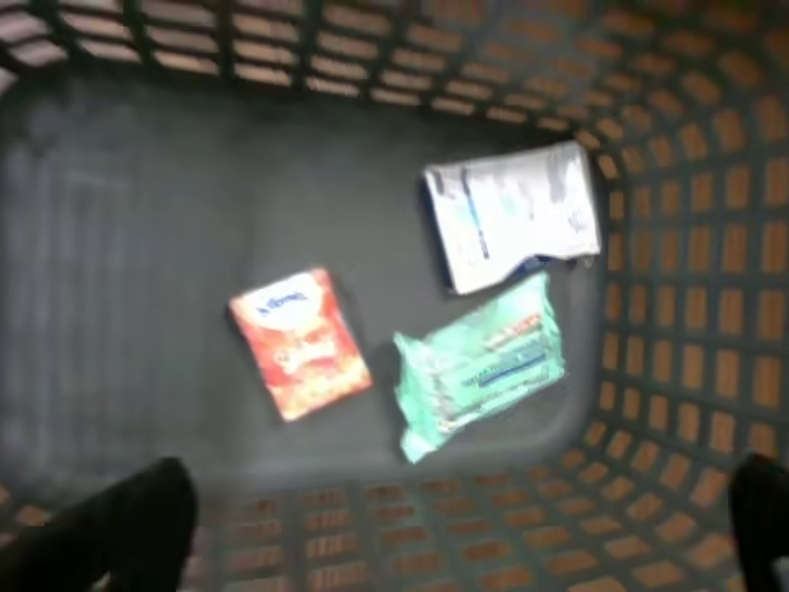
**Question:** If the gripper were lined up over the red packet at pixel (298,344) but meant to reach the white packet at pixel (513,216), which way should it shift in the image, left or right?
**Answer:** Right.

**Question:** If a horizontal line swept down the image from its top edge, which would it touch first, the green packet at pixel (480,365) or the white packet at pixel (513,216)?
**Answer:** The white packet.

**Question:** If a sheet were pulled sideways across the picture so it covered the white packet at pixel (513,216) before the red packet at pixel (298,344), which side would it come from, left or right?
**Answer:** Right.

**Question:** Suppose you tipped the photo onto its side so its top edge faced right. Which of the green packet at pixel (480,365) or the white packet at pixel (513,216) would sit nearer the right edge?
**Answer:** The white packet.

